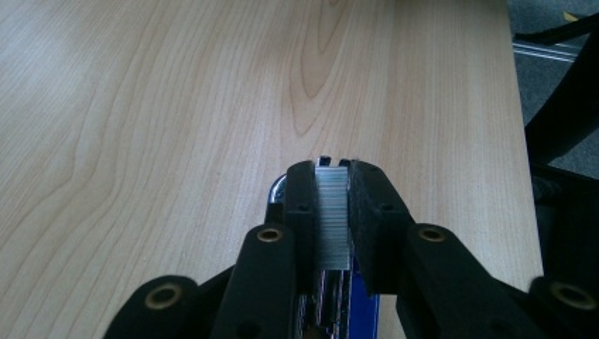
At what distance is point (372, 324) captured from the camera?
0.360ft

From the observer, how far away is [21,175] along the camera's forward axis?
162 mm

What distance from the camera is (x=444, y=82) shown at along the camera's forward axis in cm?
19.7

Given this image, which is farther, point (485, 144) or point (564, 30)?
point (564, 30)

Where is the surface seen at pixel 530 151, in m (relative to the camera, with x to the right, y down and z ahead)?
(0.281, -0.021, 0.367)

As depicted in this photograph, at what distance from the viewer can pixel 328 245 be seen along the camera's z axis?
3.77 inches

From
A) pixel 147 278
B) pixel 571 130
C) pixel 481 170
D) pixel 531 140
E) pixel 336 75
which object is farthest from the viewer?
pixel 531 140

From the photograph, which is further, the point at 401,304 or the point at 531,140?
the point at 531,140

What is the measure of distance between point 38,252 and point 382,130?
0.189 m

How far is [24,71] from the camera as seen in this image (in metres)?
0.191

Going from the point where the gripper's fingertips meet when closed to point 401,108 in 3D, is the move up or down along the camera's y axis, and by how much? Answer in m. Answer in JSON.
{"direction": "up", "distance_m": 0.044}

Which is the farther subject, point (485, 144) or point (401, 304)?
point (485, 144)

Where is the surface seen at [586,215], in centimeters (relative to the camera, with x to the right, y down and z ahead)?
(20.7, 3.3, 21.7)

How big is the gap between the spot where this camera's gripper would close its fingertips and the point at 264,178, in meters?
0.061

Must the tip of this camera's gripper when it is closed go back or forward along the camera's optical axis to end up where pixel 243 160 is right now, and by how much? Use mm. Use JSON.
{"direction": "forward", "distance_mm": 57}

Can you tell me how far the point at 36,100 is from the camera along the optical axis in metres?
0.182

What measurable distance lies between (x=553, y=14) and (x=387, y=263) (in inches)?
53.33

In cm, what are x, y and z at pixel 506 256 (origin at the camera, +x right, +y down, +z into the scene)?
(10.5, 4.4, 15.3)

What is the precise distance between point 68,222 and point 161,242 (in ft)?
0.162

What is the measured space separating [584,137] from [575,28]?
77.6 cm

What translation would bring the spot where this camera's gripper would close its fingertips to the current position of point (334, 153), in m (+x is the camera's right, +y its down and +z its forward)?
(0.010, -0.016, 0.061)

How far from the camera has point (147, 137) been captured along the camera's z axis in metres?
0.174

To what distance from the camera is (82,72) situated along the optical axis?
192 mm

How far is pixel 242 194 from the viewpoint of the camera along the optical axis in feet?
0.531

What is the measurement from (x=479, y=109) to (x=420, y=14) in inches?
3.40

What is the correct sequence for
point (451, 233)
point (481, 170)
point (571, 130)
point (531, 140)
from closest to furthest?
point (451, 233), point (481, 170), point (571, 130), point (531, 140)

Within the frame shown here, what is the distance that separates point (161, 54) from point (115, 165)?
0.082 metres
